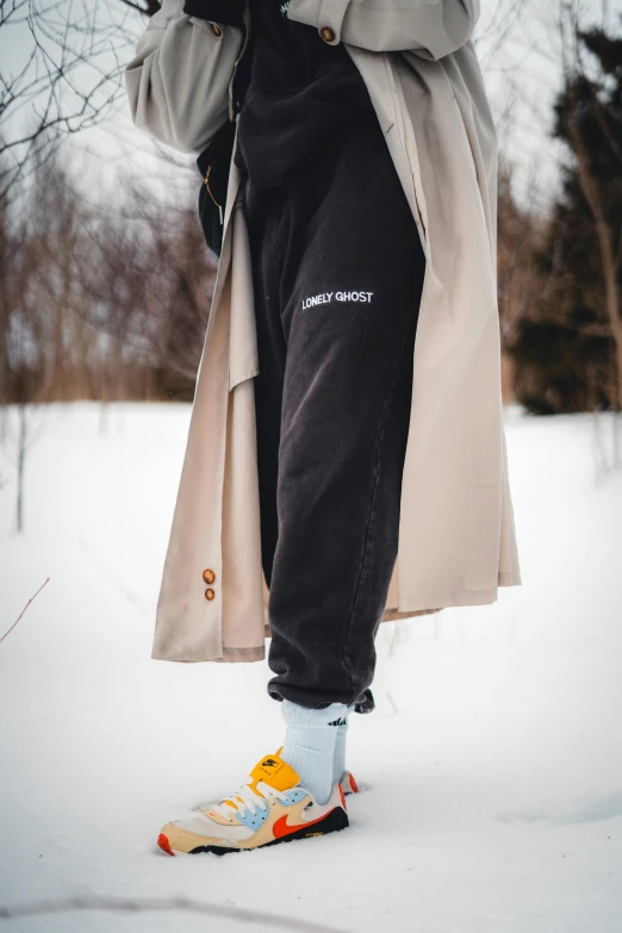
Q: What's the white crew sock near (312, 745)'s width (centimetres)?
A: 7.4 centimetres
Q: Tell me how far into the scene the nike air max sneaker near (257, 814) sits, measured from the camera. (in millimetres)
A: 1413 millimetres
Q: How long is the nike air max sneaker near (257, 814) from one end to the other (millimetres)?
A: 260 millimetres
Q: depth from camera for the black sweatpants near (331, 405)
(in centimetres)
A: 146.3 centimetres
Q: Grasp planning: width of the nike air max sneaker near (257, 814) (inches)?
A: 4.1 inches
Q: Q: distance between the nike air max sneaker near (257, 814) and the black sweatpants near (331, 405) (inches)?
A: 22.4 inches
